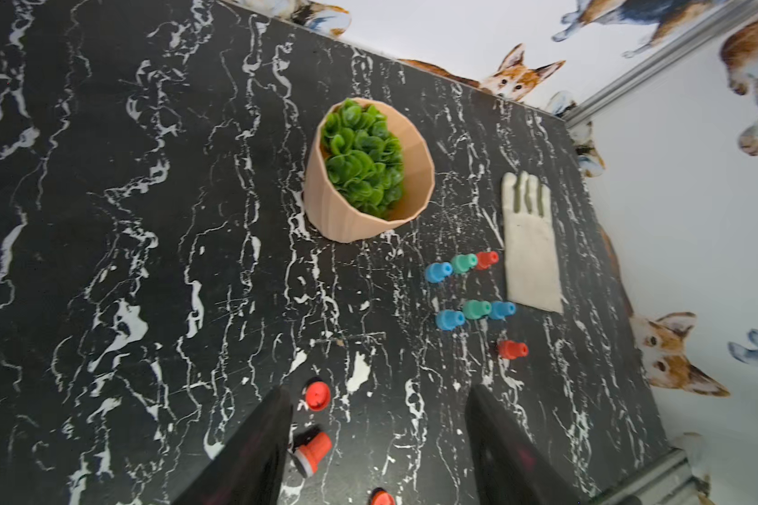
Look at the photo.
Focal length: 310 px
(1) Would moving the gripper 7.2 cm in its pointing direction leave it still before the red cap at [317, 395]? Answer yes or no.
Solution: Yes.
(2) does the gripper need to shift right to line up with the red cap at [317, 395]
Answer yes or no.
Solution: No.
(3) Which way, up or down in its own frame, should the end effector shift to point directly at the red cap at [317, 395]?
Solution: Down.
